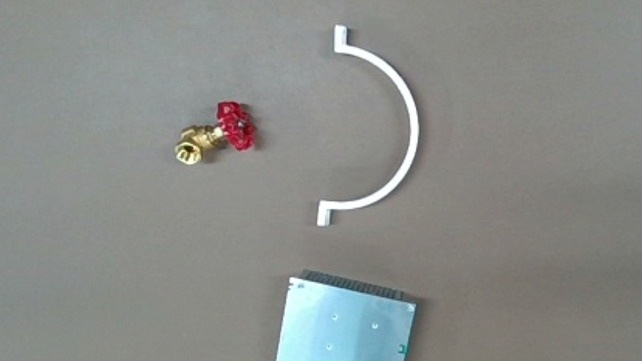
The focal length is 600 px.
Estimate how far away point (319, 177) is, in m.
0.625
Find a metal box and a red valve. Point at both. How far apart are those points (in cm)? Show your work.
Metal box: at (345, 329), depth: about 61.3 cm
Red valve: at (234, 121), depth: about 58.1 cm
Gap across the image: about 23.2 cm
Depth gap = 61.3 - 58.1 = 3.2 cm
Distance = sqrt(gap across the image^2 + depth gap^2) = sqrt(23.2^2 + 3.2^2) = 23.4 cm
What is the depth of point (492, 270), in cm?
62.9
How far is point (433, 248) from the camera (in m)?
0.630
